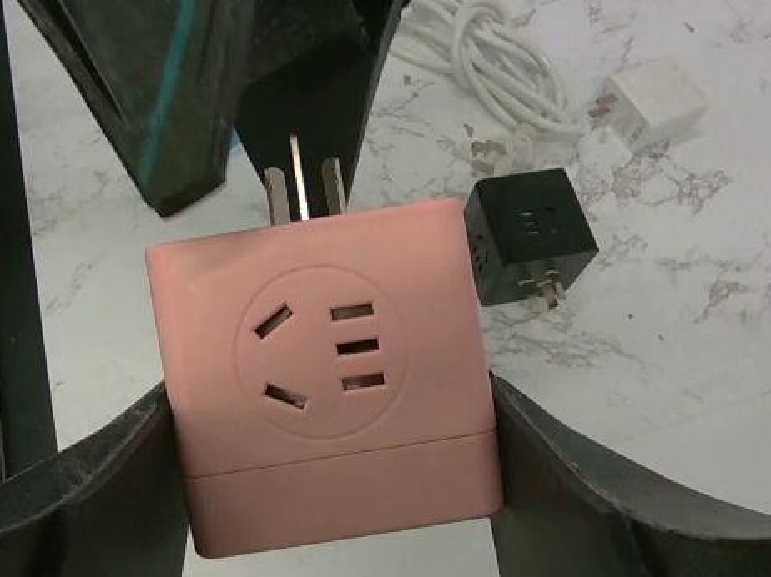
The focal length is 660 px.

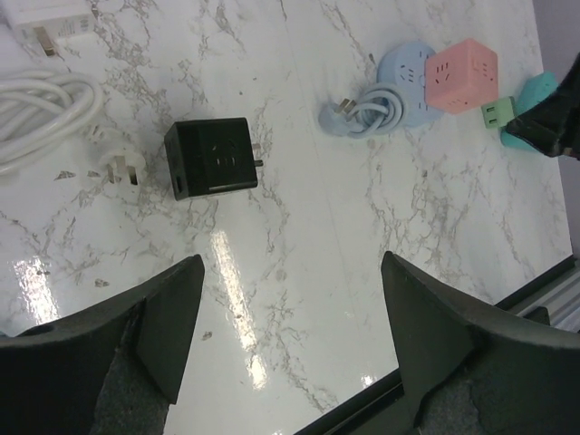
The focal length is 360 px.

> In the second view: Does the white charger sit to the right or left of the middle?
Left
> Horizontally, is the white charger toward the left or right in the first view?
Right
